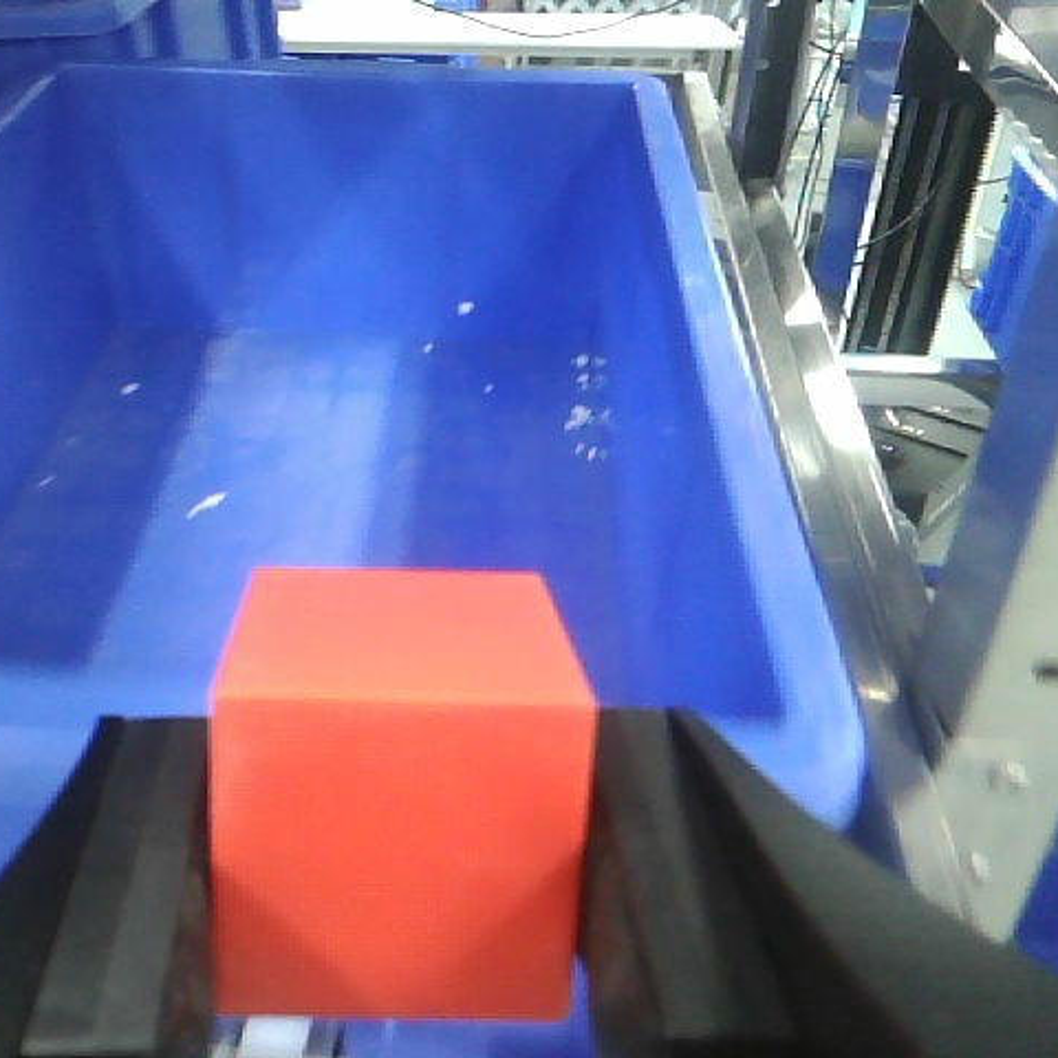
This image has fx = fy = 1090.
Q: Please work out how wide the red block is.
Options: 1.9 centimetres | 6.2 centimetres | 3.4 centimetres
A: 3.4 centimetres
